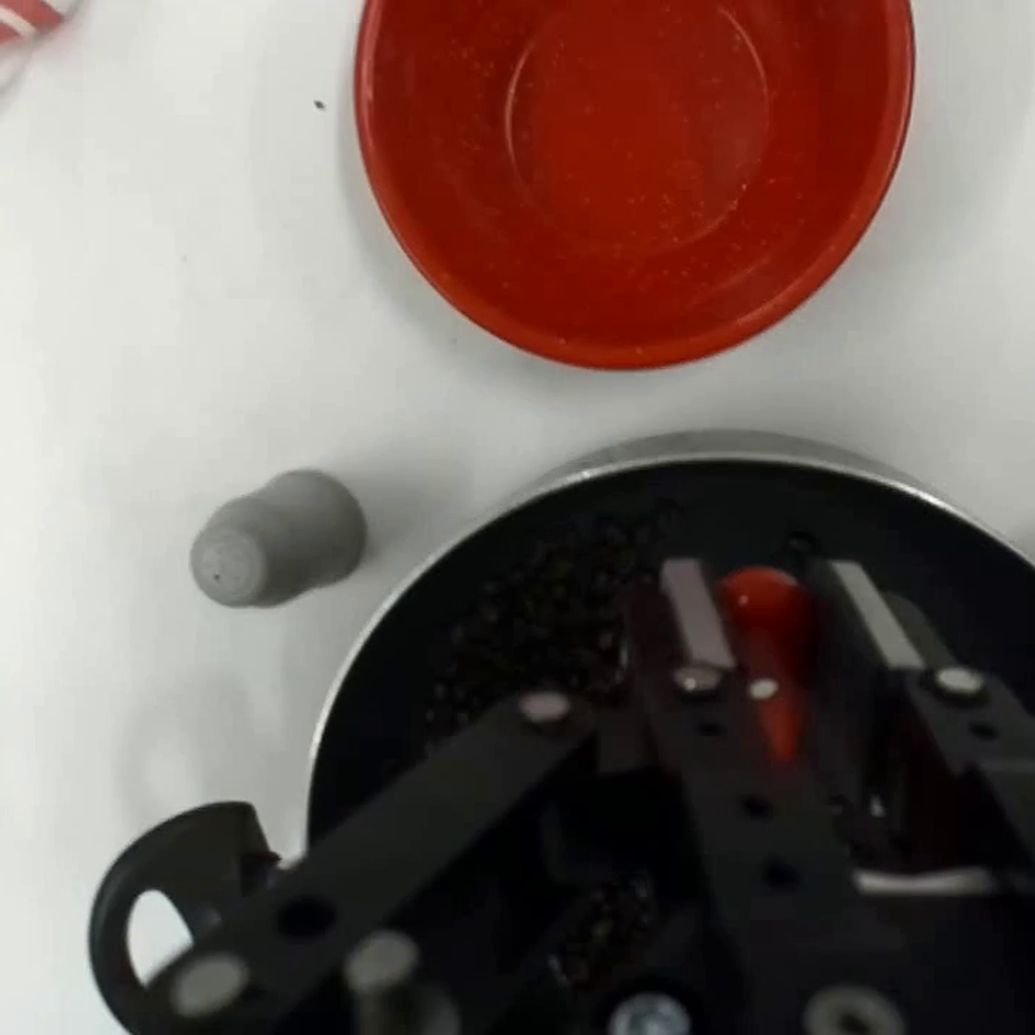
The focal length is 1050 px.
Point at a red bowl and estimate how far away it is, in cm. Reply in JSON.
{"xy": [633, 148], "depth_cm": 36.6}
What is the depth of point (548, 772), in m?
0.108
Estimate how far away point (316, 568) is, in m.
0.360
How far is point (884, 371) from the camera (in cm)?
36.7
